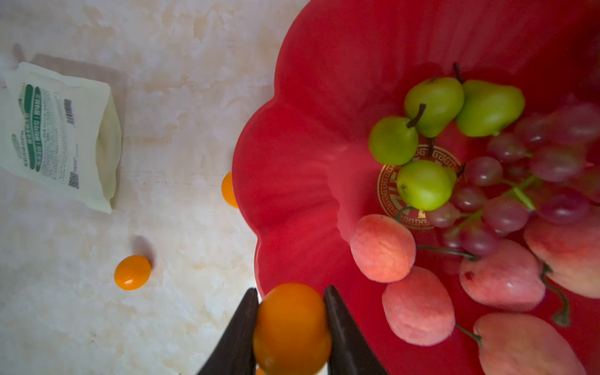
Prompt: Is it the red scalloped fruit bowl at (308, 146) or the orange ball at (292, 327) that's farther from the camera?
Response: the red scalloped fruit bowl

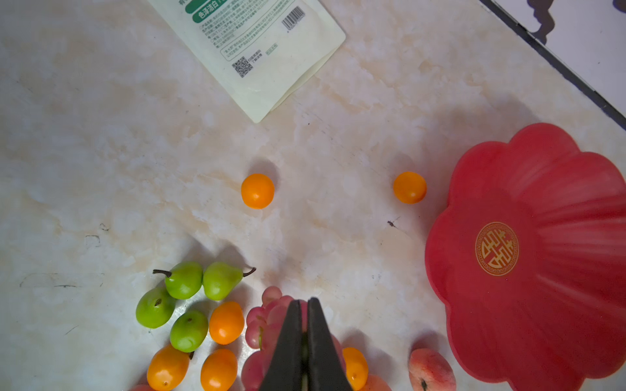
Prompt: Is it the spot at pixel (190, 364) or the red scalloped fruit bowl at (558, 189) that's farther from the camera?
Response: the red scalloped fruit bowl at (558, 189)

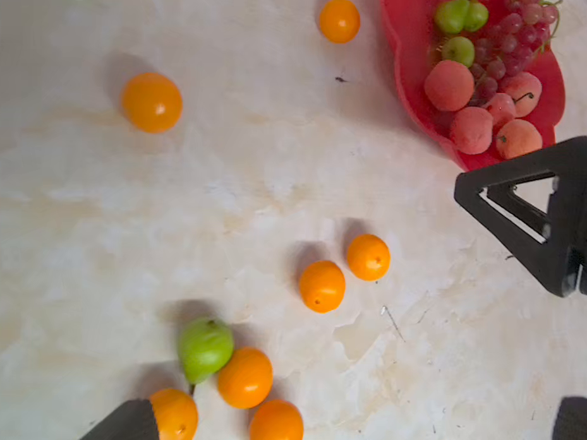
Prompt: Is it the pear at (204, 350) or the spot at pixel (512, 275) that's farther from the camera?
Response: the spot at pixel (512, 275)

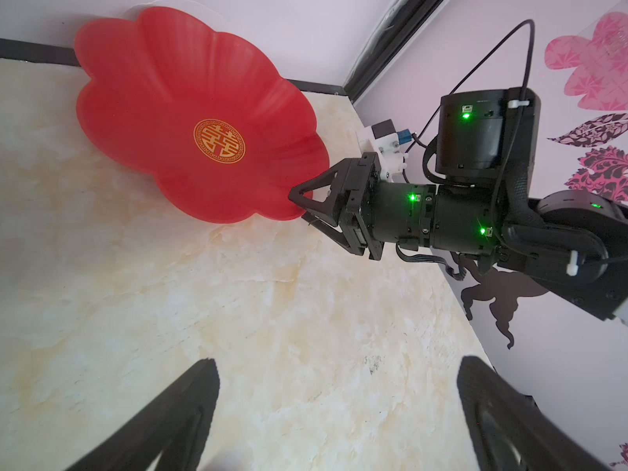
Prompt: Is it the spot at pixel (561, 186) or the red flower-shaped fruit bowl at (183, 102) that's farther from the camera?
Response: the spot at pixel (561, 186)

